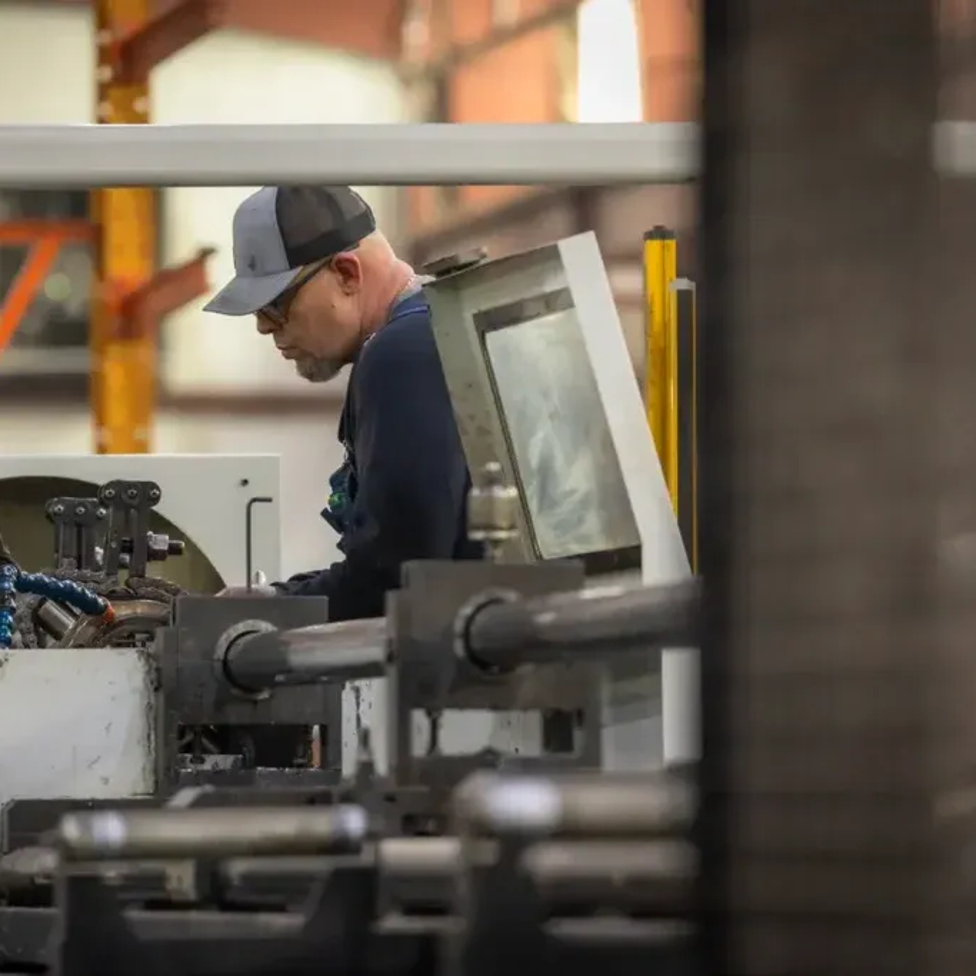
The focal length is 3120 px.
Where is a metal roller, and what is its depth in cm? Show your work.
Position in the image: (476, 638)
Opposite edges: (217, 660), (690, 612)
Size in the image = √((690 - 217)² + (660 - 612)²) = 475 px
Physical size ≈ 49.5 cm
Distance = focal length × physical size / size in the image = 3120 × 49.5 / 475 = 325.1 cm
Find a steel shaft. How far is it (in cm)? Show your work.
Position in the image: (212, 833)
Opposite edges: (59, 836), (366, 830)
Size in the image = √((366 - 59)² + (836 - 830)²) = 307 px
Physical size ≈ 28.8 cm
Distance = focal length × physical size / size in the image = 3120 × 28.8 / 307 = 292.7 cm
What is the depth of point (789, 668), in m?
2.467
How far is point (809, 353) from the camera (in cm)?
246.7
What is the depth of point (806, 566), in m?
2.467
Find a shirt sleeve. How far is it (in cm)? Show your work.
Position in the image: (395, 475)
Opposite edges: (367, 615), (423, 327)
Size in the image = √((423 - 367)² + (615 - 327)²) = 293 px
Physical size ≈ 44.4 cm
Distance = focal length × physical size / size in the image = 3120 × 44.4 / 293 = 472.8 cm
